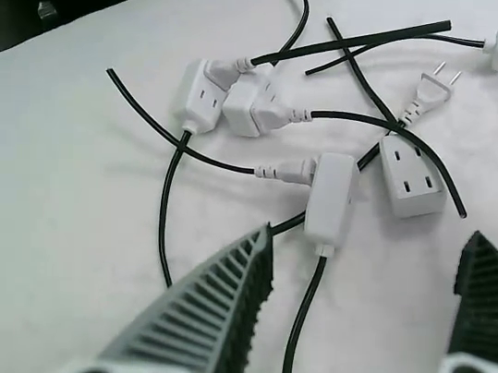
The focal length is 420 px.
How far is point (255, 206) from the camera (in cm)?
26.5
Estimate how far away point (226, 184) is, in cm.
27.9
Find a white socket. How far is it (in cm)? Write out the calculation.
Position in the image: (411, 177)
Opposite edges: (404, 141), (422, 214)
Span in the image = √((422 − 404)² + (214 − 141)²) = 75 px
Actual span ≈ 4.4 cm
Distance = focal length × actual span / span in the image = 420 × 4.4 / 75 = 24.6 cm
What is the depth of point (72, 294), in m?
0.258
